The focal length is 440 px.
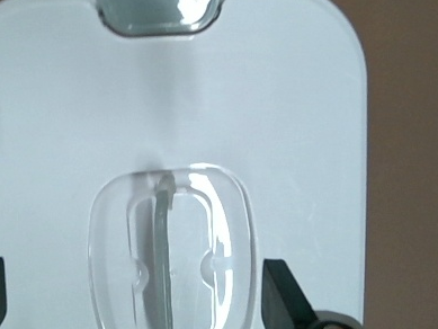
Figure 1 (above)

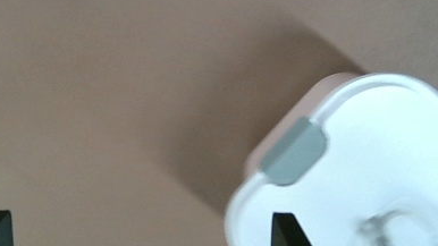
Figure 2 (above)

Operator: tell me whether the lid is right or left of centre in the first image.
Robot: left
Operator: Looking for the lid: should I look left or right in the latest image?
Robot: right
